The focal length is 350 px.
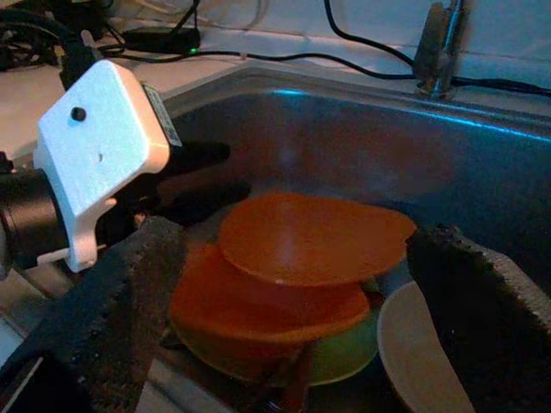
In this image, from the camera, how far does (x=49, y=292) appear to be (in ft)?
0.605

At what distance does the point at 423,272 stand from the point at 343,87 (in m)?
0.383

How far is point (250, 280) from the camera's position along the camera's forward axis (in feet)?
1.131

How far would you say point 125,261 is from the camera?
0.238ft

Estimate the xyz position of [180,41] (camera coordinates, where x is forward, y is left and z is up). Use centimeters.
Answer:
(58.8, 16.2, 27.7)

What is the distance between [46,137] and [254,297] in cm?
23.5

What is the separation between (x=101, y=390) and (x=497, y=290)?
7.6cm

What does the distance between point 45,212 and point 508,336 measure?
168 millimetres

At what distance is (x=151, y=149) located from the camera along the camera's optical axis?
120 millimetres

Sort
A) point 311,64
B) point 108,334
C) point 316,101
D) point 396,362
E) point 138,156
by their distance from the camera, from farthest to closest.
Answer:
point 311,64 > point 316,101 > point 396,362 > point 138,156 > point 108,334

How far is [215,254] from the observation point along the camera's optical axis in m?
0.370

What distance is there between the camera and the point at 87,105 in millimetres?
131

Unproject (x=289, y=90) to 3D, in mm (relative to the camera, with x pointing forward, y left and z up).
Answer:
(449, -18, 147)

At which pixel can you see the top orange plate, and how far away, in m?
(314, 236), 0.385 m

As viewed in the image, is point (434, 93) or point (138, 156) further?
point (434, 93)

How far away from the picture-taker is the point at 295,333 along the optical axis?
299 millimetres

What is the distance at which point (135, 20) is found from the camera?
0.674 metres

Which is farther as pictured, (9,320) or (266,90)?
(266,90)
